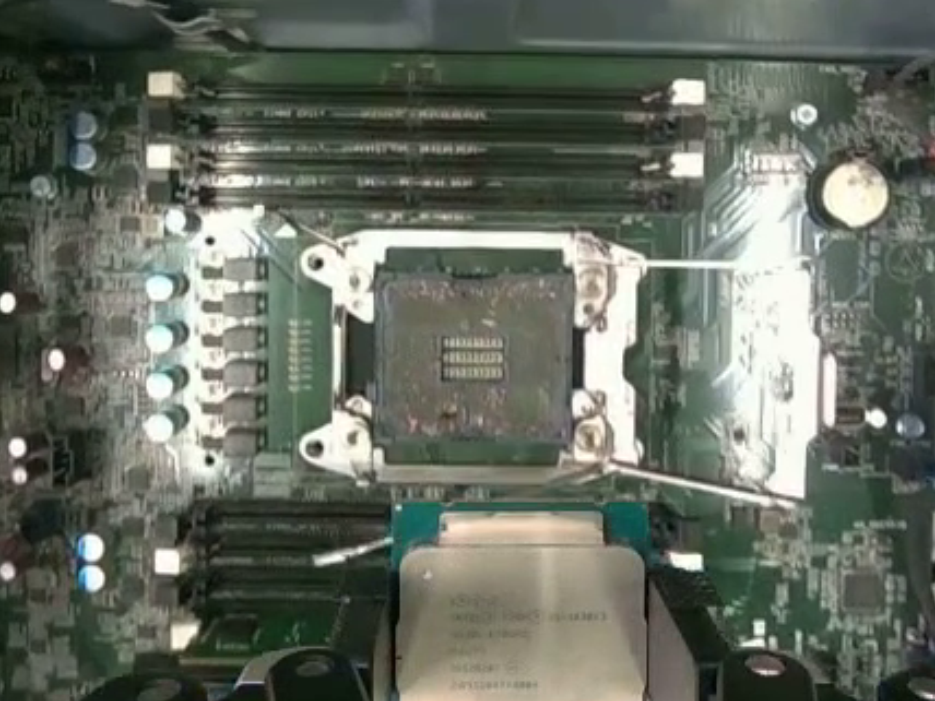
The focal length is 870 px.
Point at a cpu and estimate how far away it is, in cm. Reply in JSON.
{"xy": [516, 640], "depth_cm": 15.0}
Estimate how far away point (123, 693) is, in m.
0.104
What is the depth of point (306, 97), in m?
0.258
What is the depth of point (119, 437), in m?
0.262
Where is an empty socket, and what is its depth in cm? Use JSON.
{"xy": [472, 354], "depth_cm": 26.0}
